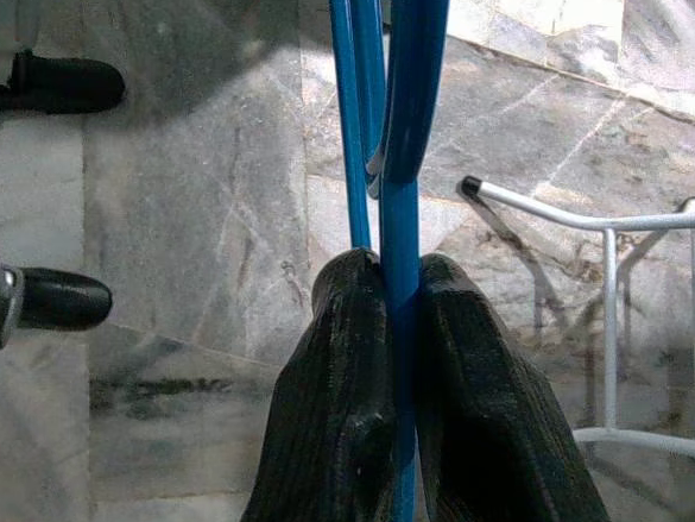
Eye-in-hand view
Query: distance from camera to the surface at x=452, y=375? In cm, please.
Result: 6.4 cm
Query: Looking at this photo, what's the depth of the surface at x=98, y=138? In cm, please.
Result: 66.1 cm
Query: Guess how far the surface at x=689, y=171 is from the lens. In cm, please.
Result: 104.7 cm
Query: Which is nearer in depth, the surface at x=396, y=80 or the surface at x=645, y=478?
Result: the surface at x=396, y=80
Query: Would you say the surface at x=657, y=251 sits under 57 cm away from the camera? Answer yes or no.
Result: no
